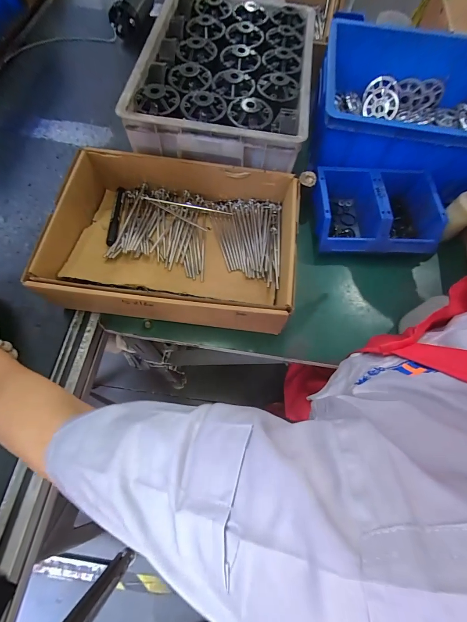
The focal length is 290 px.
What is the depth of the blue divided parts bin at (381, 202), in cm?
53.7
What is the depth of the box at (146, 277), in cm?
48.7
